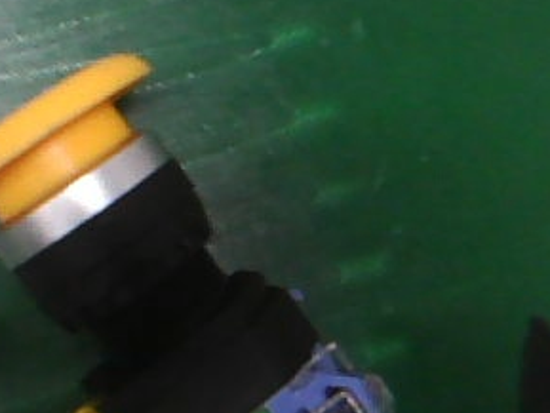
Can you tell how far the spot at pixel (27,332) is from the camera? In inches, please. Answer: About 5.9 in.
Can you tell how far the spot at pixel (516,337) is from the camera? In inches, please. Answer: About 6.8 in.
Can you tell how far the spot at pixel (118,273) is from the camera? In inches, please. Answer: About 5.2 in.
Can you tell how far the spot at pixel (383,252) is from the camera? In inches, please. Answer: About 6.6 in.
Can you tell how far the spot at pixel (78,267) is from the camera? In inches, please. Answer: About 5.2 in.
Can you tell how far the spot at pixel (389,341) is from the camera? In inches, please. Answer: About 6.5 in.
